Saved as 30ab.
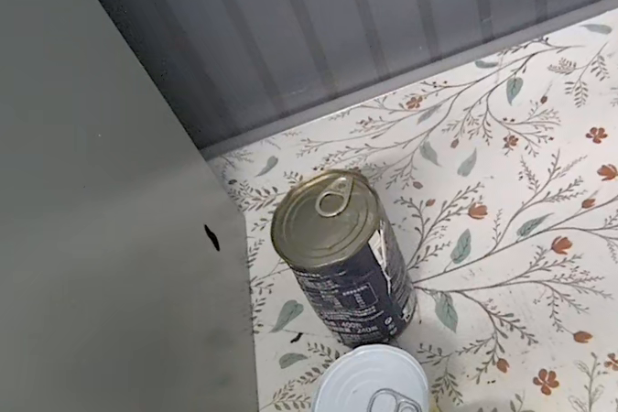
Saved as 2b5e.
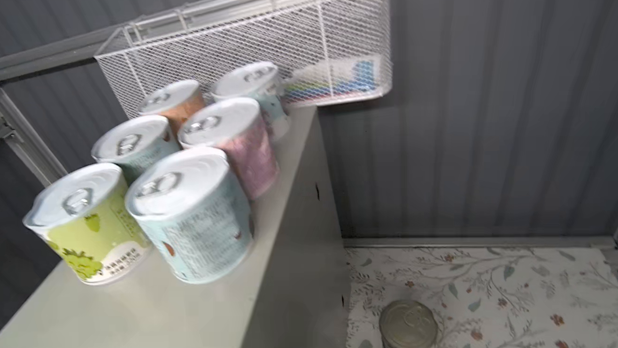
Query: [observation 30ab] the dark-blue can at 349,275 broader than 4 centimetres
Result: yes
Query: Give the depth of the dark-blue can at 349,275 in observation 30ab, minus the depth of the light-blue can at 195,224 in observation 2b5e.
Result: 19.0 centimetres
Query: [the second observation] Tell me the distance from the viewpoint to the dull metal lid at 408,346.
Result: around 40.3 centimetres
